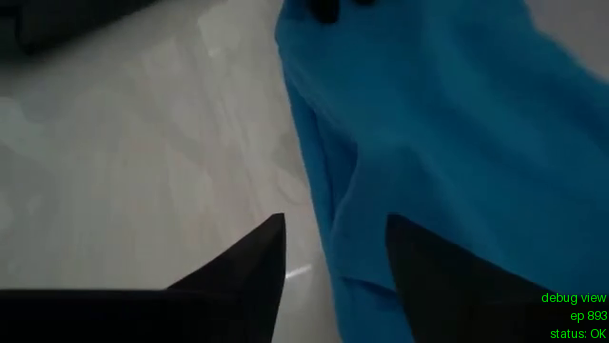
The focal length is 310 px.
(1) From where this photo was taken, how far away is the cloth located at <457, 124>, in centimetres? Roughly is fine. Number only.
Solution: 16
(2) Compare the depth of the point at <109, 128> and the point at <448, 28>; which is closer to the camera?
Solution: point at <448, 28>
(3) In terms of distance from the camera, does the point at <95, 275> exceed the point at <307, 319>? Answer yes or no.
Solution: Yes.
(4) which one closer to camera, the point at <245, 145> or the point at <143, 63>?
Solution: point at <245, 145>
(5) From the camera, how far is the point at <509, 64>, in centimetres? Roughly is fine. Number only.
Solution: 17
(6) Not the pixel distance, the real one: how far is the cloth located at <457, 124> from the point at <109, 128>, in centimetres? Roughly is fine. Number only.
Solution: 21
